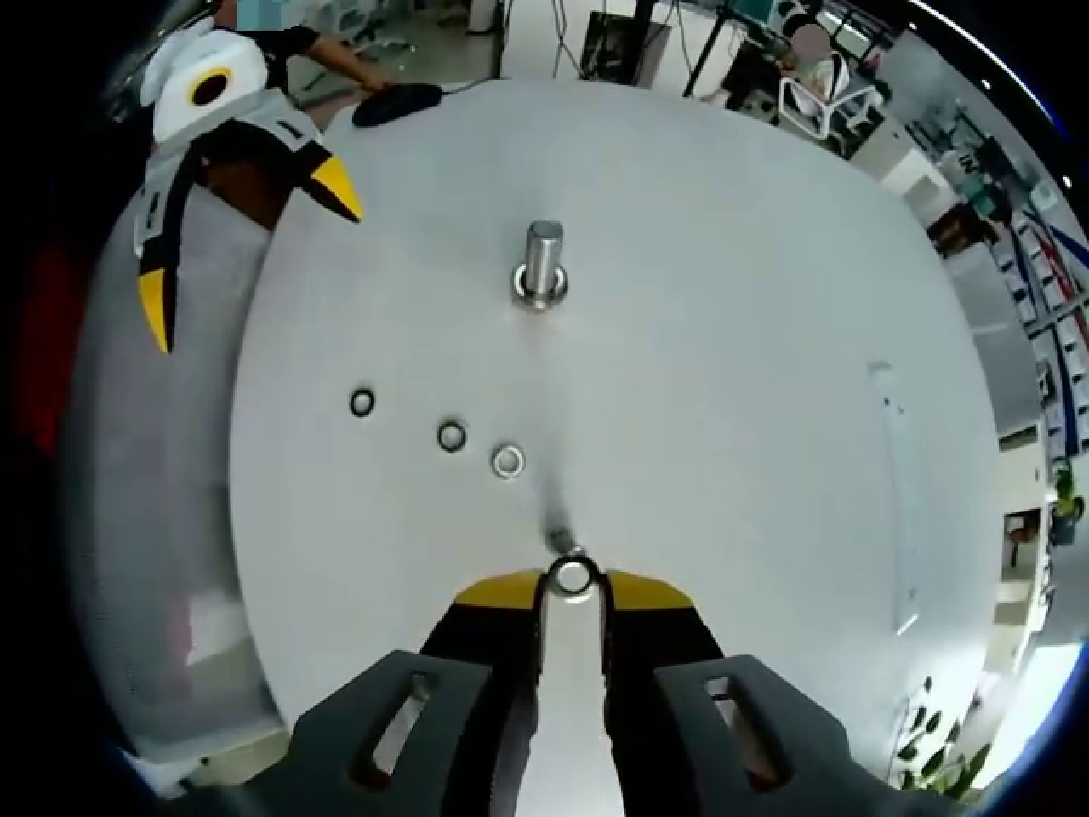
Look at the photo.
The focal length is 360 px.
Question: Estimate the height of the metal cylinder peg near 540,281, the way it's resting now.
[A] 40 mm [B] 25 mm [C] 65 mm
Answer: C

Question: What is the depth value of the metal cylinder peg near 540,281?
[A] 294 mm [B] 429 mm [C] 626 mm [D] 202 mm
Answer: D

